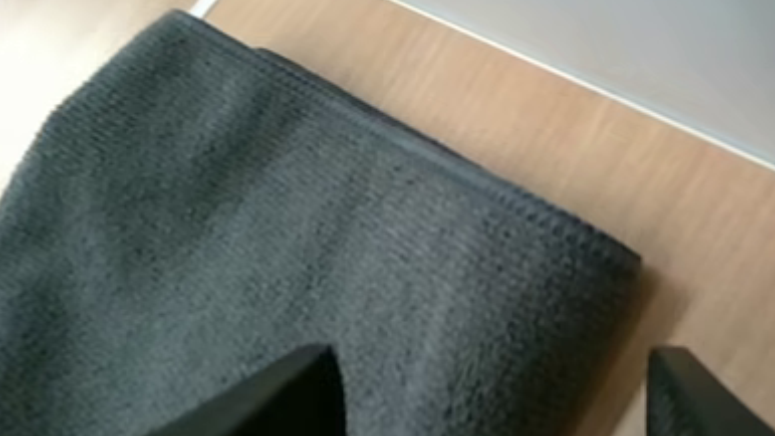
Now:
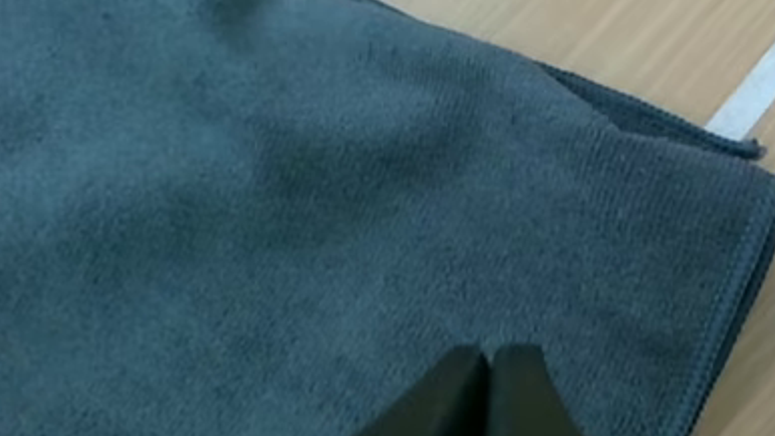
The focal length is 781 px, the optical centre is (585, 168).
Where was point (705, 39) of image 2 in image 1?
out of view
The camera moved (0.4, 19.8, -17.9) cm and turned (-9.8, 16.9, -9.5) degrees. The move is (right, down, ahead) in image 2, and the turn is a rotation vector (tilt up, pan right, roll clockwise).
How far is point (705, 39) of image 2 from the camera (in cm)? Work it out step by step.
Same point in image 1: out of view, so can't triangulate
Depth: about 26.3 cm
